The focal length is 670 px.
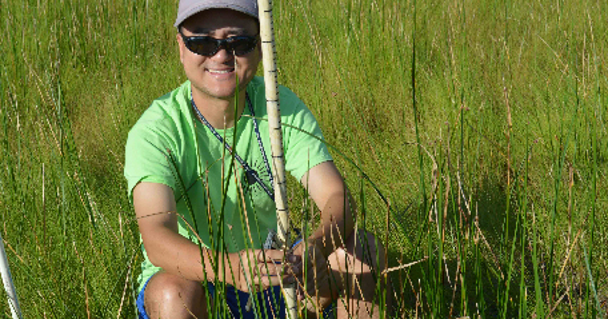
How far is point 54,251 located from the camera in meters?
2.09

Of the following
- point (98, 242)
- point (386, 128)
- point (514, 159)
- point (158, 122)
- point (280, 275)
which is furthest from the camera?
point (386, 128)

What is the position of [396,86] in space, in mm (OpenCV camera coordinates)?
(442, -350, 3232)

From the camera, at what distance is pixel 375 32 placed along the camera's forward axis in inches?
137

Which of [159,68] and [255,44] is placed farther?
[159,68]

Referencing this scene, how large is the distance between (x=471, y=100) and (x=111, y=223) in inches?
62.5

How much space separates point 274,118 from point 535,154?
1970 millimetres

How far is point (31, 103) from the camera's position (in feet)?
10.3

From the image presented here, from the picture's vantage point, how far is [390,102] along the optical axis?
3.20m

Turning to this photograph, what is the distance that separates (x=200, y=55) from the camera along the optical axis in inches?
73.3

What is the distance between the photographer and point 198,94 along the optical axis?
1928 mm

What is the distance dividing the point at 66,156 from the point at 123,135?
1.37 ft

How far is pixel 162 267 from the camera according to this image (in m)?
1.73

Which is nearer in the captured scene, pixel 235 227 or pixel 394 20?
pixel 235 227

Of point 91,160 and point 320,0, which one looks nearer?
point 91,160

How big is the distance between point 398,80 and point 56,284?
6.39 ft

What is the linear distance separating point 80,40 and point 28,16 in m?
0.29

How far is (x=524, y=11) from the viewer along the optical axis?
12.5 ft

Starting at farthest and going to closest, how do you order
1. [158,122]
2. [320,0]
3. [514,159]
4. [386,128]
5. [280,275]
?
[320,0], [386,128], [514,159], [158,122], [280,275]

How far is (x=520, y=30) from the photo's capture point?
3741 millimetres

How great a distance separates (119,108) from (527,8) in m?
2.35

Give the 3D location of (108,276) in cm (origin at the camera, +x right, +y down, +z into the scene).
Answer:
(-63, 38, 213)

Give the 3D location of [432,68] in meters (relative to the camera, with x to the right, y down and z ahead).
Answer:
(0.66, -0.47, 3.49)
